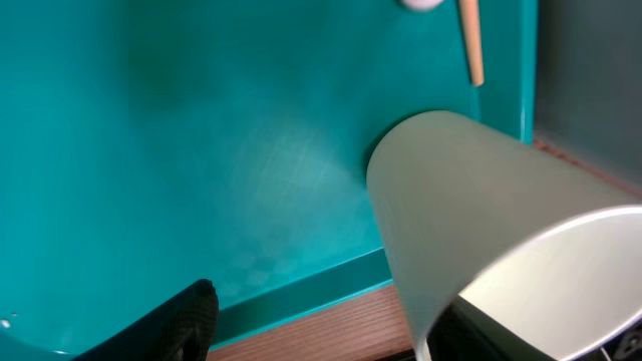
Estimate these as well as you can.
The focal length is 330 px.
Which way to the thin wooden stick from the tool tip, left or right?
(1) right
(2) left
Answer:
1
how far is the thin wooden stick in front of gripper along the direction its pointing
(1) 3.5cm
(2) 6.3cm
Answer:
2
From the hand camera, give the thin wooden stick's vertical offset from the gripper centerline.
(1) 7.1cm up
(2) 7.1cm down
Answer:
1
